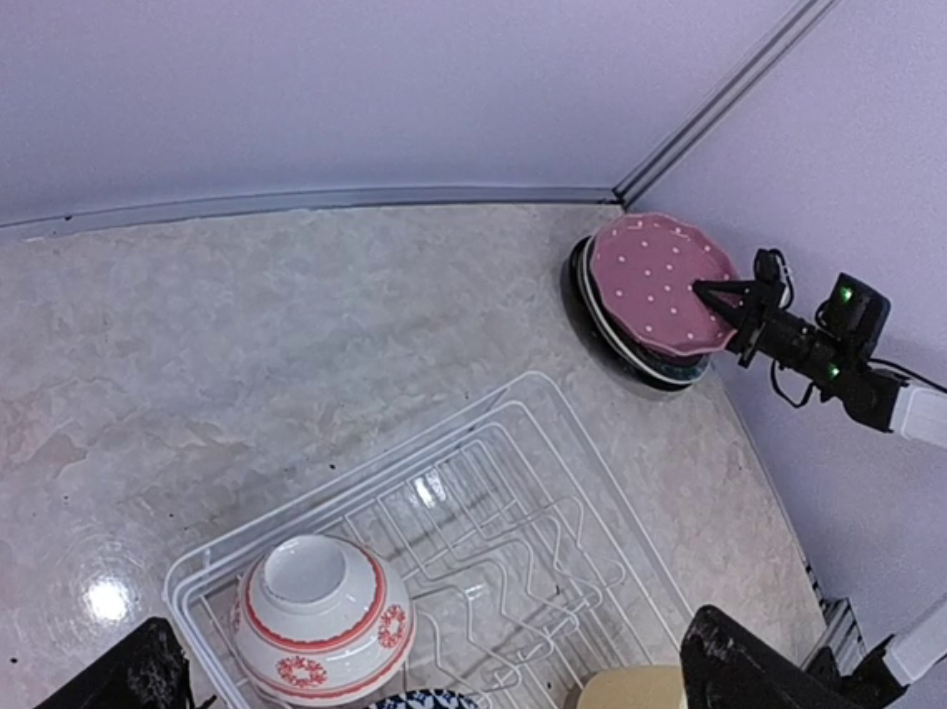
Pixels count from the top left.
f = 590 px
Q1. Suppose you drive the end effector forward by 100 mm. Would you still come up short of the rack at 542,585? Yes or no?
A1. Yes.

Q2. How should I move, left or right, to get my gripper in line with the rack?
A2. Right.

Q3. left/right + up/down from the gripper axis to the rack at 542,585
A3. Right: 103 mm / down: 297 mm.

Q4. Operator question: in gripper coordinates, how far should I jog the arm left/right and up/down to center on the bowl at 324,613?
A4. Left: 52 mm / down: 156 mm.

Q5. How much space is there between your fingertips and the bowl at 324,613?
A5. Approximately 213 mm.

